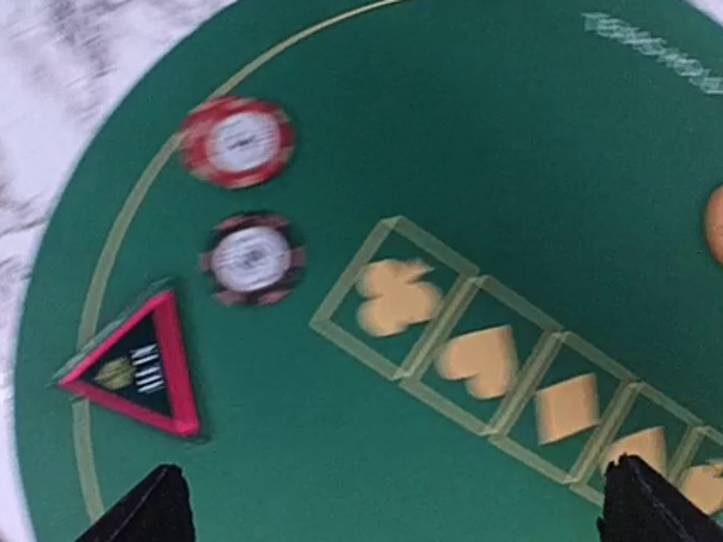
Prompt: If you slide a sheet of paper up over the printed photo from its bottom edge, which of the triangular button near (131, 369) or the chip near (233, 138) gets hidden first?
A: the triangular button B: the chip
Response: A

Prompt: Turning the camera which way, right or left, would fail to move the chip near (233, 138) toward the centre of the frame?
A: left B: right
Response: B

